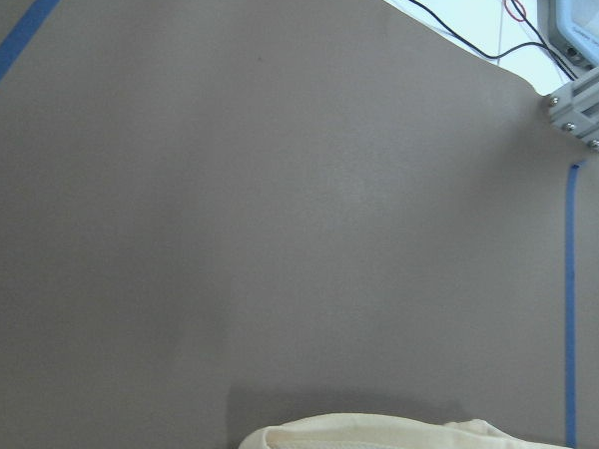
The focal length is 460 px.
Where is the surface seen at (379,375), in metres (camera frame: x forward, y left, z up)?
(0.263, -0.045, -0.086)

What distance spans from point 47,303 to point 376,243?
185mm

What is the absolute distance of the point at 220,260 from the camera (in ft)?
0.812

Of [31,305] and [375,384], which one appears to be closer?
[31,305]

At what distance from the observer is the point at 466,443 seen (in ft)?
0.831

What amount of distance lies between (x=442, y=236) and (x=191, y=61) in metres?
0.199

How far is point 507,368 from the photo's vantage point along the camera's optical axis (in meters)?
0.302

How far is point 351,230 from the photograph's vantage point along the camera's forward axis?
0.947 ft

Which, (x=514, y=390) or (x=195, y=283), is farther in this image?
(x=514, y=390)

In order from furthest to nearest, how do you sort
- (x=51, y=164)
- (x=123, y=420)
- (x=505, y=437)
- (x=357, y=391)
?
(x=505, y=437), (x=357, y=391), (x=51, y=164), (x=123, y=420)

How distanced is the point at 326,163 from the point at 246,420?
6.28 inches

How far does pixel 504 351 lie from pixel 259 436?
0.182 m

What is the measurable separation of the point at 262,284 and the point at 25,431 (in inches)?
4.88

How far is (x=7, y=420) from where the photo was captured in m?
0.187

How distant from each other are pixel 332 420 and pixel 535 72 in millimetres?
592

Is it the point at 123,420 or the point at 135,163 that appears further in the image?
the point at 135,163

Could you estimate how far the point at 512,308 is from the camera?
321 mm

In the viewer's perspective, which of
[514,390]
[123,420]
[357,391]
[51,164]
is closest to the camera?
[123,420]

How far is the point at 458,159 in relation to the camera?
350 millimetres

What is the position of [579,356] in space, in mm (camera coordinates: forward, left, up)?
(332, -200, -95)

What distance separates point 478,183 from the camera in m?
0.350

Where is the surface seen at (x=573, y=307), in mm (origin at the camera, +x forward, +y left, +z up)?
(347, -204, -62)

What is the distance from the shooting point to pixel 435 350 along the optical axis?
28.4 cm
